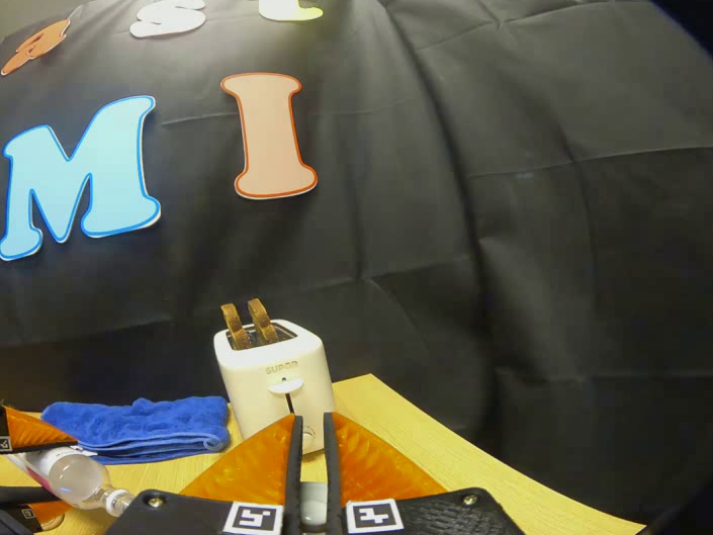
Q1. is the white toaster at column 275, row 380 further away than 20 centimetres from cam
A1. yep

Q2. depth of pixel column 38, row 318
In centimetres, please.
A2. roughly 34.7 centimetres

Q3. How far from the camera would you say pixel column 506, row 64 is (centimetres)?
A3. roughly 48.0 centimetres

Q4. If I'm looking through this camera, how far away is the folded blue cloth at column 145, row 426 (centimetres)?
A4. roughly 34.1 centimetres

Q5. the depth at pixel column 567, row 229 (centimetres)?
A5. roughly 42.7 centimetres

Q6. Give me the range from the camera to pixel column 376, row 175. In centimetres, please.
A6. roughly 64.0 centimetres

Q7. How far back from the lens is pixel column 521, row 450 (centimetres)?
A7. roughly 41.7 centimetres

